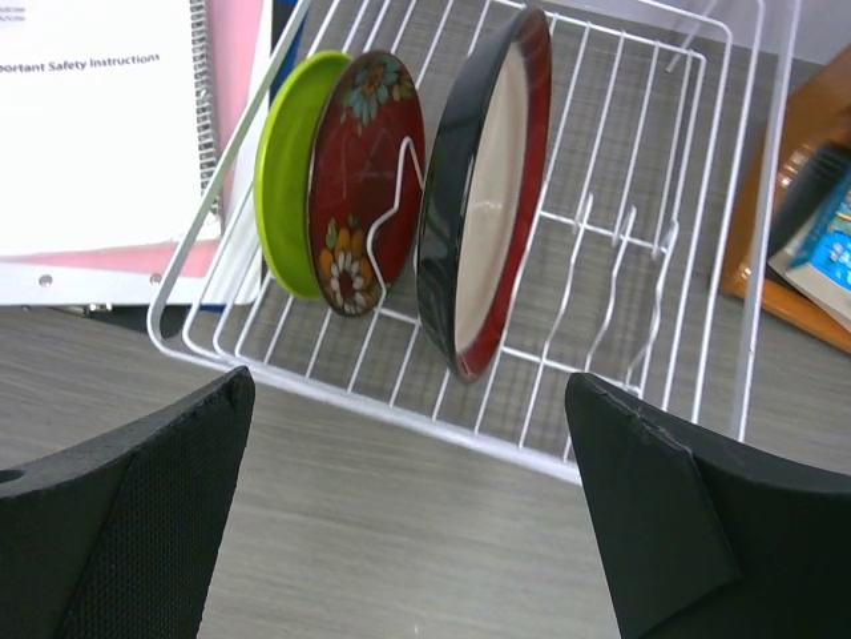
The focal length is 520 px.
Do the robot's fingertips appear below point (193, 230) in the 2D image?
Yep.
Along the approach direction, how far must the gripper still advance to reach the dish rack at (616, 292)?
About 0.191 m along the axis.
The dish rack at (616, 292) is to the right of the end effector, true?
Yep
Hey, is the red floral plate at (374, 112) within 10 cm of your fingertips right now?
Nope
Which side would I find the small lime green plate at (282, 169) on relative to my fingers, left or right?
Left, I think.
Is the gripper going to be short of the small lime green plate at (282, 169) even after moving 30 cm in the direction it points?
Nope
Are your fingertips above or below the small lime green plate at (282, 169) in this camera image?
The fingertips appear below the small lime green plate at (282, 169) in the camera image.
